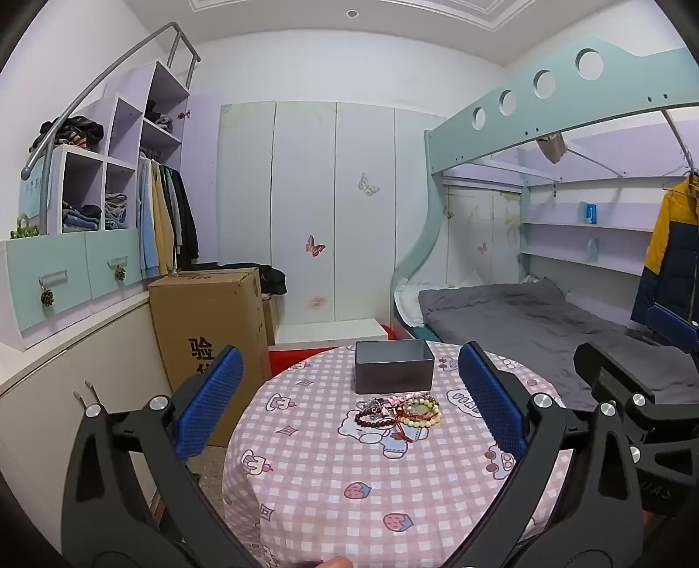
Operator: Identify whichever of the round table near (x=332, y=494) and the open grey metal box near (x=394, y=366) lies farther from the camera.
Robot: open grey metal box
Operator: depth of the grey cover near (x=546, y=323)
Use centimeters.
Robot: 109.8
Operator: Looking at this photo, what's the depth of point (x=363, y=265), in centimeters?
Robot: 171.9
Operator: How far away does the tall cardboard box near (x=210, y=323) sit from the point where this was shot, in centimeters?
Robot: 91.0
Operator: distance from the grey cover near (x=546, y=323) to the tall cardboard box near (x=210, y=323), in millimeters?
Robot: 1543
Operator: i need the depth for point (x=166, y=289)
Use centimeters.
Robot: 85.9
